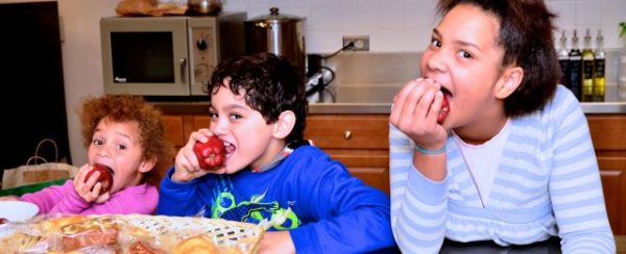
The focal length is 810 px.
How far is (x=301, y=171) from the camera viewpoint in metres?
1.54

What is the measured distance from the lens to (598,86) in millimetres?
3387

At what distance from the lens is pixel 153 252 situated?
3.90ft

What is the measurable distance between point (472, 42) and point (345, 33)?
2619mm

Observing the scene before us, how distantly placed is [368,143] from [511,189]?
6.17 ft

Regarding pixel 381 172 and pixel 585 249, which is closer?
pixel 585 249

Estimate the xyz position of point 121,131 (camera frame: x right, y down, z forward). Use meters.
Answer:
(-0.42, 0.01, 1.79)

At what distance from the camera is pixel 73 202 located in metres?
1.73

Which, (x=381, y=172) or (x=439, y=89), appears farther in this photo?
(x=381, y=172)

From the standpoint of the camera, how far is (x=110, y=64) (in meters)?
3.59

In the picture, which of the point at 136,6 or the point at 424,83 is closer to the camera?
the point at 424,83

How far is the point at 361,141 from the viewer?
10.8 feet

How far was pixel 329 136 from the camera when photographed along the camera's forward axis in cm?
331

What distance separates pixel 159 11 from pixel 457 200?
7.83 feet

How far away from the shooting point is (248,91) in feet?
4.99

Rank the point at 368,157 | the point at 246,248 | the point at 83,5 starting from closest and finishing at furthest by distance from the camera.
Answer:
1. the point at 246,248
2. the point at 368,157
3. the point at 83,5

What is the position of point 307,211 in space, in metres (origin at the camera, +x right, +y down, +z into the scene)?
(-0.01, 0.16, 1.54)

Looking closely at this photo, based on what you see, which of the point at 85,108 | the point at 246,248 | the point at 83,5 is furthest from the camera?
the point at 83,5

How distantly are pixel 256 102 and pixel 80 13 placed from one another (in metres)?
2.84

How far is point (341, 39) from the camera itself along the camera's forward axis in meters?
3.89

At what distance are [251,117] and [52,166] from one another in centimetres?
128

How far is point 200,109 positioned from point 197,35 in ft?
1.06

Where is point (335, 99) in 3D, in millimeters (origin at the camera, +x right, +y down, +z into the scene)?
(96, -118, 3482)
